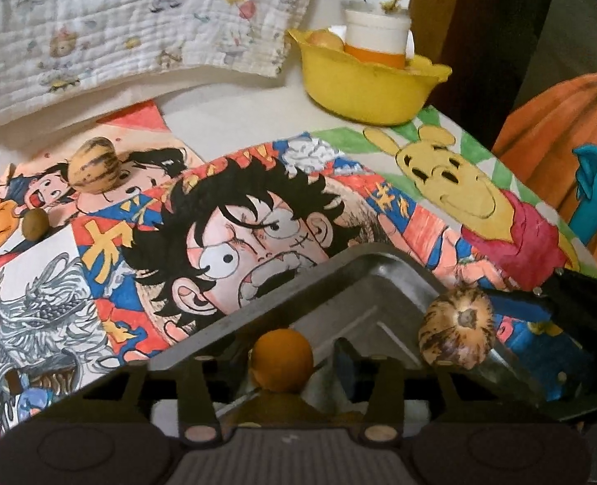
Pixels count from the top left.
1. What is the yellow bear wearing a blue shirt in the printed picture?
The bear's shirt is red, not blue.
2. What's the camera depth reading for the small orange @ (282, 360)? A rough figure will do.
5 inches
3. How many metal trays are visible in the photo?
One.
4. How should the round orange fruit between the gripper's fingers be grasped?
Gently, around its sides, without squeezing hard.
